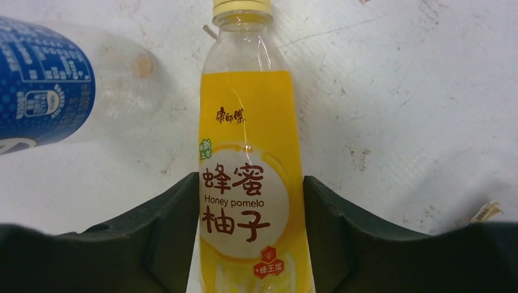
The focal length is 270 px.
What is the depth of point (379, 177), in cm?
17.6
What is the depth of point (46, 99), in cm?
9.2
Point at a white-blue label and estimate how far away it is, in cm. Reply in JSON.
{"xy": [47, 82], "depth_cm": 9.1}
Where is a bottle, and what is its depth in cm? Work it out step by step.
Pixel: (254, 251)
Opposite edges: (198, 147), (298, 145)
Apparent size = sqrt((298 - 198)^2 + (147 - 145)^2) = 100 px
True size ≈ 4.9 cm
Distance from the camera = focal length * true size / apparent size = 270 * 4.9 / 100 = 13.2 cm
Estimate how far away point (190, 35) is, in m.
0.17
